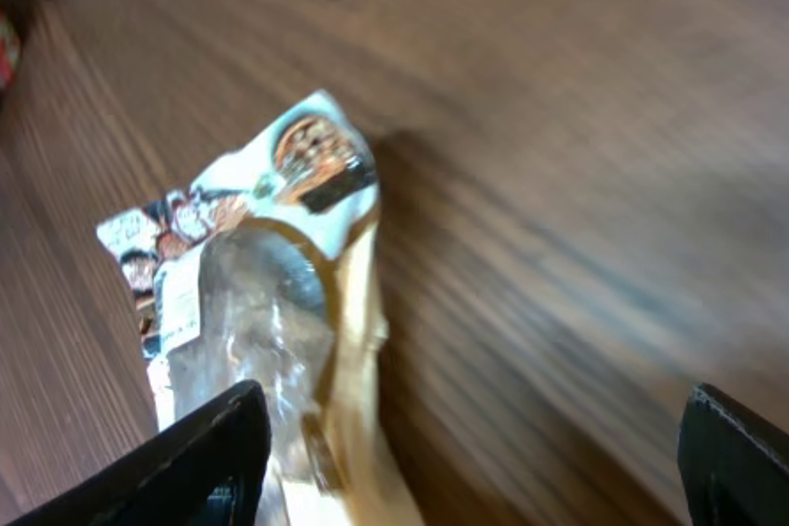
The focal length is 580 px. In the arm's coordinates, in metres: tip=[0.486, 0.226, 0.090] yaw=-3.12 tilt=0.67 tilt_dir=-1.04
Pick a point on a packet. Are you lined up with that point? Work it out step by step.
Packet: pixel (246, 252)
Where the gripper would land if lowered straight down: (579, 357)
Offset right in the picture ≈ -0.094 m
Offset up in the picture ≈ 0.031 m
Picture right, in the arm's axes = (cos(yaw), sin(yaw)) = (cos(-3.12), sin(-3.12)) = (-1.000, -0.022)
Picture up, in the arm's axes = (-sin(yaw), cos(yaw)) = (0.022, -1.000)
Move = offset right × picture right + offset up × picture up = -0.094 × (-1.000, -0.022) + 0.031 × (0.022, -1.000) = (0.095, -0.029) m
Target = tip + move = (0.486, 0.226) + (0.095, -0.029) = (0.581, 0.197) m
Distance to move = √(0.095² + (-0.029)²) = 0.099 m
Lined up (within 0.02 m)? 0.099 ≥ 0.02, so no
